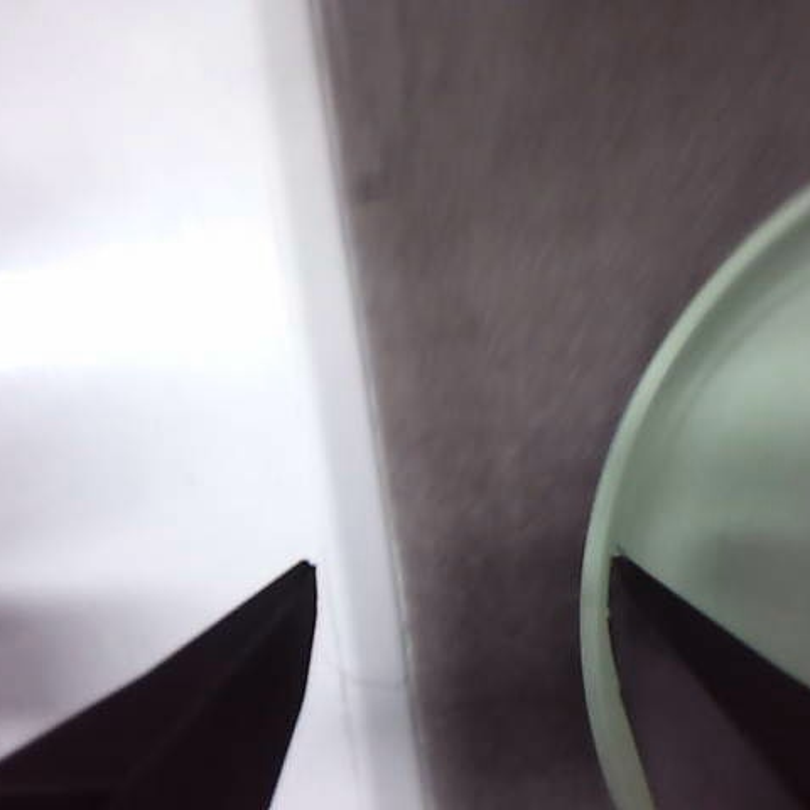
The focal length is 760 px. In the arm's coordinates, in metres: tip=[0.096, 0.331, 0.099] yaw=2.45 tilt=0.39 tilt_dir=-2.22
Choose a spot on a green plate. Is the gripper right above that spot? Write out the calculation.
Green plate: at (793, 480)
Where the gripper would land: (467, 521)
Error right in the image ≈ 0.081 m
Error up in the image ≈ 0.013 m
Image right, in the arm's axes = (cos(yaw), sin(yaw)) = (cos(2.45), sin(2.45)) = (-0.770, 0.638)
Image up, in the arm's axes = (-sin(yaw), cos(yaw)) = (-0.638, -0.770)
Move = error right × image right + error up × image up = 0.081 × (-0.770, 0.638) + 0.013 × (-0.638, -0.770) = (-0.071, 0.042) m
New position = tip + move = (0.096, 0.331) + (-0.071, 0.042) = (0.025, 0.373) m
Distance to move = √((-0.071)² + 0.042²) = 0.082 m
Lined up (within 0.02 m)? 0.082 ≥ 0.02, so no
